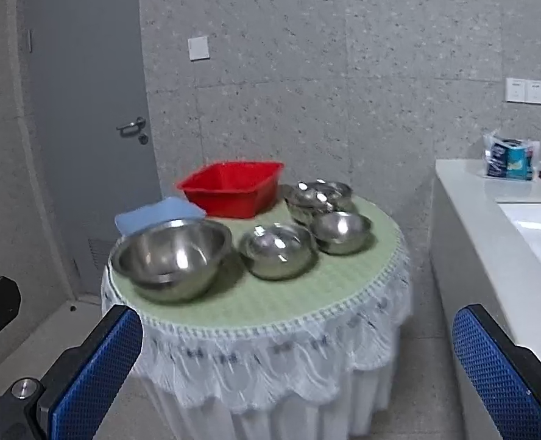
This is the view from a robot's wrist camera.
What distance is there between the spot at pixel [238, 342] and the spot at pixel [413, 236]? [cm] 115.4 cm.
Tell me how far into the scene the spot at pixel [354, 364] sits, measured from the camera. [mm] 561 mm.
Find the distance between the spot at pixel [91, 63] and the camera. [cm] 154.5 cm.
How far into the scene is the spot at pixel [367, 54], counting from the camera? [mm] 1193 mm.
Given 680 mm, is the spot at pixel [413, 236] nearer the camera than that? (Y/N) N.
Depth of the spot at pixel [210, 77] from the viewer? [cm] 138.3 cm.
